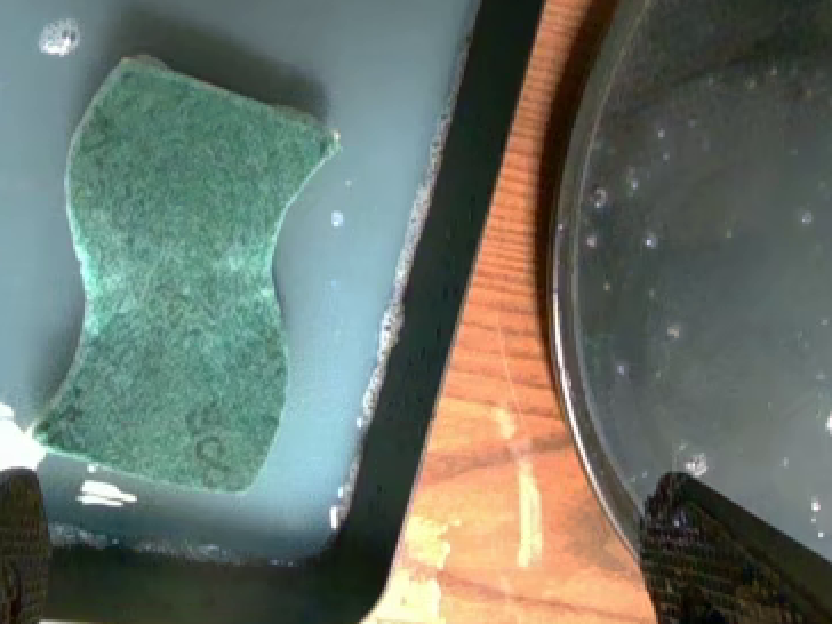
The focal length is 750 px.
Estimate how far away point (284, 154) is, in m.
0.224
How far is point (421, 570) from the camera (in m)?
0.274
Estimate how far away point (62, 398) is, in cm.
20.9
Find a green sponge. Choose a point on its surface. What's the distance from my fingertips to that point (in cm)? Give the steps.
Where the fingertips would meet: pixel (340, 512), depth ≈ 9.5 cm
Green sponge: pixel (195, 158), depth ≈ 20.8 cm
Forward = object depth − fingertip depth = 20.8 − 9.5 = 11.3 cm
Right of the fingertips ≈ -4.2 cm
Down from the fingertips ≈ -5.9 cm
Total distance = √(forward² + right² + down²) = √(11.3² + (-4.2)² + (-5.9)²) = 13.4 cm
